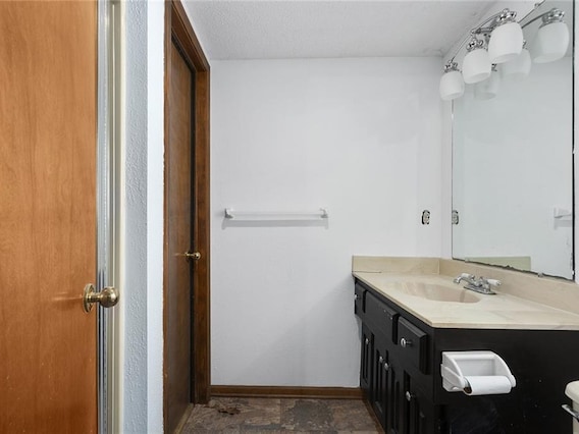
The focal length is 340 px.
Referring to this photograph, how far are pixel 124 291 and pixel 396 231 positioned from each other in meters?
1.70

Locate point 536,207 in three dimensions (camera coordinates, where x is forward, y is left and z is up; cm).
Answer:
(145, -103, 4)

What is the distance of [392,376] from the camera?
1603mm

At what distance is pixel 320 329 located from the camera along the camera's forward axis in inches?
88.0

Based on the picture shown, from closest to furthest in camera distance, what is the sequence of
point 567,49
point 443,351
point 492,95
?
1. point 443,351
2. point 567,49
3. point 492,95

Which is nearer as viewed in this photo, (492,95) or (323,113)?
(492,95)

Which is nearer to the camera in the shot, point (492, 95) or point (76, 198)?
point (76, 198)

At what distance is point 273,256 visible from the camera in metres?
2.25

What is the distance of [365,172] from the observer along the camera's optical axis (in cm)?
224

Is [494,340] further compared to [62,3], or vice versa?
[494,340]

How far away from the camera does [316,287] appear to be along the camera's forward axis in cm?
224

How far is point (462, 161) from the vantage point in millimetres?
2038

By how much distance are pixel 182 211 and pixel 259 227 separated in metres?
0.55

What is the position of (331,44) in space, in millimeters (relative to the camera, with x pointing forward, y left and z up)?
(2073, -256, 1053)

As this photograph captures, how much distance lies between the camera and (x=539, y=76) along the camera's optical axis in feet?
4.71

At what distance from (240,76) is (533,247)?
1.90 meters

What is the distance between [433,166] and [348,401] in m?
1.62

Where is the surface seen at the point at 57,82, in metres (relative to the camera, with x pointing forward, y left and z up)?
(0.71, 0.50, 0.29)

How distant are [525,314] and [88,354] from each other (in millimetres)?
1400

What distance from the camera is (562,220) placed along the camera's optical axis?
132 centimetres

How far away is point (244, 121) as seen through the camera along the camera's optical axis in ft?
7.36

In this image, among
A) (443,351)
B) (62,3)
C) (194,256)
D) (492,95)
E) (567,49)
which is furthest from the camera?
(194,256)

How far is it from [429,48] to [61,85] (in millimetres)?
2105
